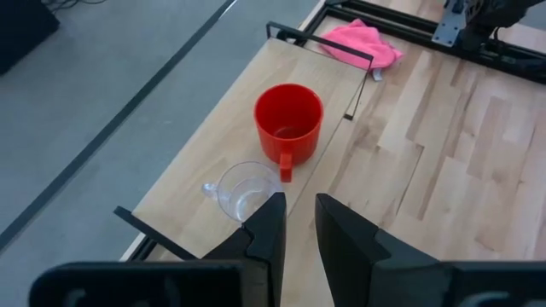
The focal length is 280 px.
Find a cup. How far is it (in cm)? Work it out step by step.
Location: (249, 183)
Endpoints: (220, 205), (267, 168)
Span in the image = √((267 - 220)² + (205 - 168)²) = 60 px
Actual span ≈ 8.5 cm
Depth = focal length × actual span / span in the image = 280 × 8.5 / 60 = 39.7 cm
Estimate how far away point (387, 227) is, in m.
0.504
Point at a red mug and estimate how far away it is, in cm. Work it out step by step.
Location: (288, 105)
Endpoints: (281, 85), (301, 162)
Span in the image = √((301 - 281)² + (162 - 85)²) = 80 px
Actual span ≈ 10.7 cm
Depth = focal length × actual span / span in the image = 280 × 10.7 / 80 = 37.5 cm
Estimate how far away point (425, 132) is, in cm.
58.7
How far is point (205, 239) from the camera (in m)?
0.368
